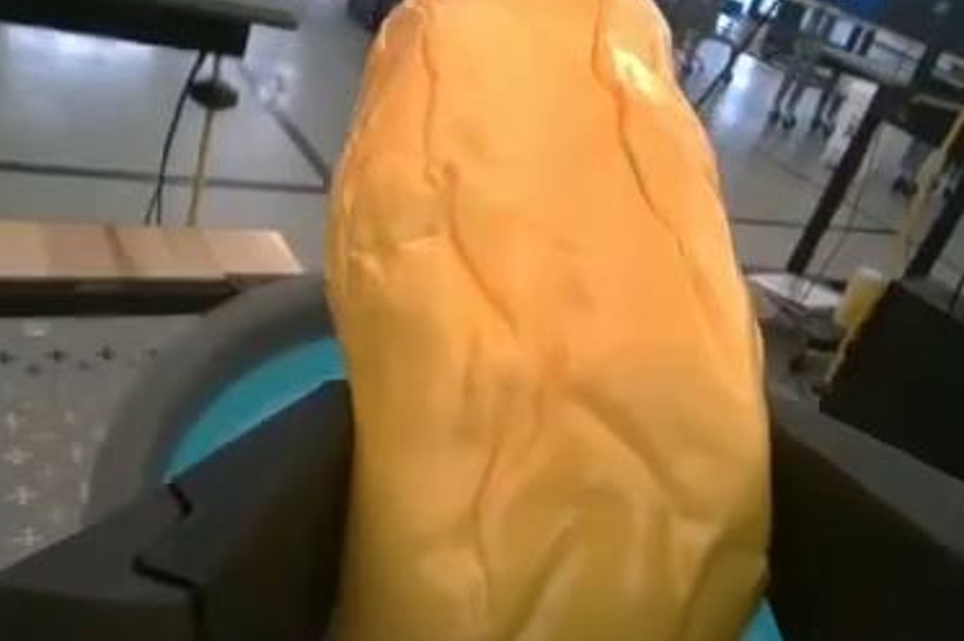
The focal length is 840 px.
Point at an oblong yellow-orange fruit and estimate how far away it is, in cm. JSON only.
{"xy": [559, 536], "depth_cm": 8.2}
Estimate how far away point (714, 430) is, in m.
0.087
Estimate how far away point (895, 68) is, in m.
2.644
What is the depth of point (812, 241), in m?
3.157
